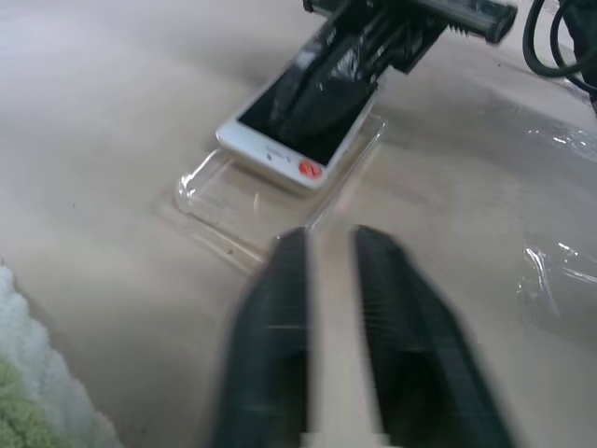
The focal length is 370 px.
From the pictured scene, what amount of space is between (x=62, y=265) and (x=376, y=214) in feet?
0.382

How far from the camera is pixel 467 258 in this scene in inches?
5.93

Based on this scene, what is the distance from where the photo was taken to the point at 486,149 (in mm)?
207

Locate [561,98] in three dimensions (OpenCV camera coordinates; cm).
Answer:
(19.9, -9.7, 27.7)

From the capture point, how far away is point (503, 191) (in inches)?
7.27

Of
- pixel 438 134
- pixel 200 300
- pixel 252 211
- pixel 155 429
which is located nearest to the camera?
pixel 155 429

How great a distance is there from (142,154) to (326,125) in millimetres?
81

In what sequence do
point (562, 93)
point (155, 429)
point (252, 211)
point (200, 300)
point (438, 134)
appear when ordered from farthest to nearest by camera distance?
point (562, 93), point (438, 134), point (252, 211), point (200, 300), point (155, 429)

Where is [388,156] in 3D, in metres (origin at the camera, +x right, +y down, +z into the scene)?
(0.045, -0.035, 0.184)

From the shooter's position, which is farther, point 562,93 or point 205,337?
point 562,93

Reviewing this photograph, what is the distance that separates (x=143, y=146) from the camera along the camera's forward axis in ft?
0.506

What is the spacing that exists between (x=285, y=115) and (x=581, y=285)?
14.4 cm

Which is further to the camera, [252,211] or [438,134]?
[438,134]

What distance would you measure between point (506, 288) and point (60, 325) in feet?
0.507

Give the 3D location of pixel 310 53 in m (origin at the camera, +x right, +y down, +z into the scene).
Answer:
(0.005, -0.077, 0.163)

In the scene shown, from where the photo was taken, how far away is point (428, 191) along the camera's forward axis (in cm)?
17.3

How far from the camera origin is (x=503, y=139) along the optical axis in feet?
0.715

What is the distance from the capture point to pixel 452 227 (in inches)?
6.33

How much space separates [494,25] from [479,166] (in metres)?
0.072

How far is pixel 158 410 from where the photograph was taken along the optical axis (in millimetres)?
94

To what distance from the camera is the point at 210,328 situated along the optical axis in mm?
112

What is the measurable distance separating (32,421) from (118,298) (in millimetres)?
37

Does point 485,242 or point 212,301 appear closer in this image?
point 212,301
